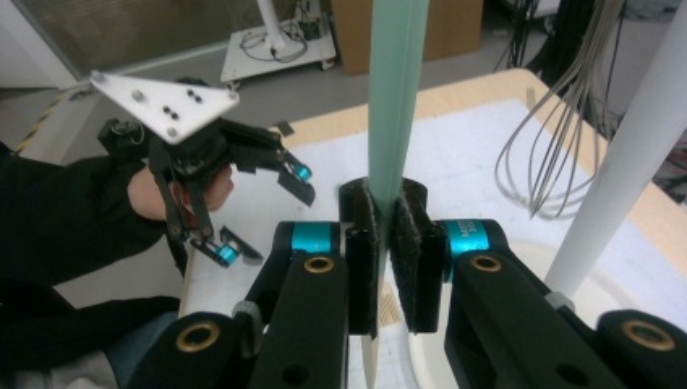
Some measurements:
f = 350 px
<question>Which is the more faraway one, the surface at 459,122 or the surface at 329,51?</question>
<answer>The surface at 329,51.</answer>
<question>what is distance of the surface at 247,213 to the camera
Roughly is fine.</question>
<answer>0.49 m.</answer>
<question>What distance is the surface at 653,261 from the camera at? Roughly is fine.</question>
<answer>0.34 m.</answer>
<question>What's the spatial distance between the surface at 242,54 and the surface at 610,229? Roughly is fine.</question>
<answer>2.27 m.</answer>
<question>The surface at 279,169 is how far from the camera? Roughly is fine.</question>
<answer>0.33 m.</answer>
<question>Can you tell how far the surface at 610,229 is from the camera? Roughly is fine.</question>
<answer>0.17 m.</answer>
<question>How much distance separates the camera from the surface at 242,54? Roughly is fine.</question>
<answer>2.14 m.</answer>
